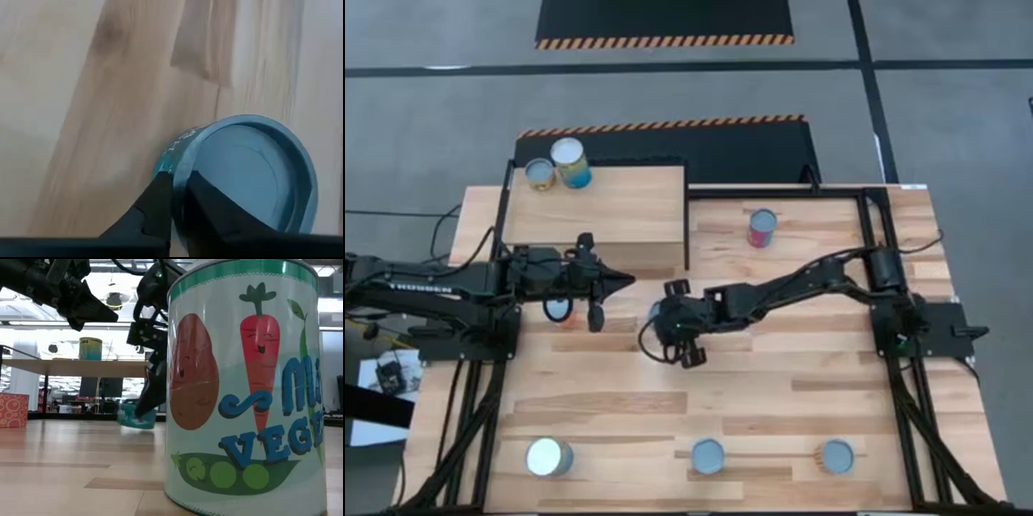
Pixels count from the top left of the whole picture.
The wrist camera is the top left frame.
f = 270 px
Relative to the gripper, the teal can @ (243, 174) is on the right.
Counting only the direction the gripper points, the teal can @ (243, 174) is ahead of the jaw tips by 0.4 in.
